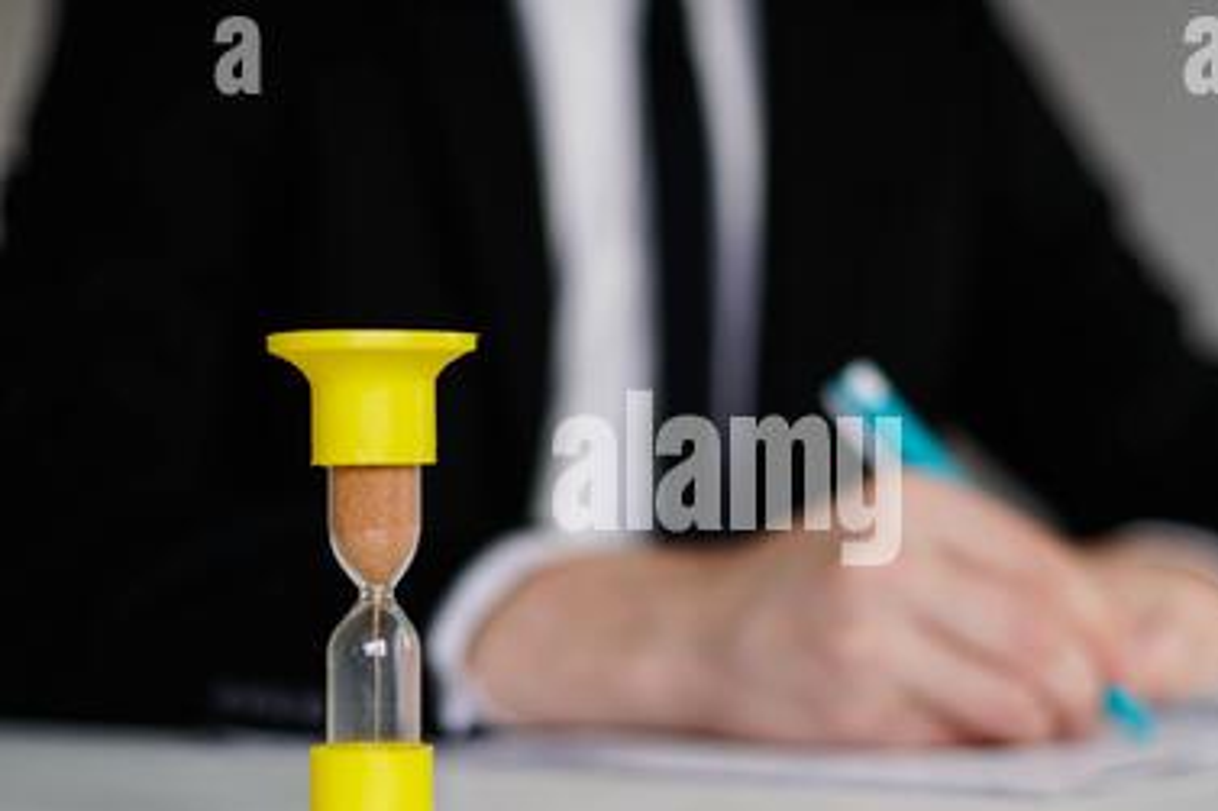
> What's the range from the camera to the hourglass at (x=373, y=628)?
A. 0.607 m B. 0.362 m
A.
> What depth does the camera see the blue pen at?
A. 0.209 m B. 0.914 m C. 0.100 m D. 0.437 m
B.
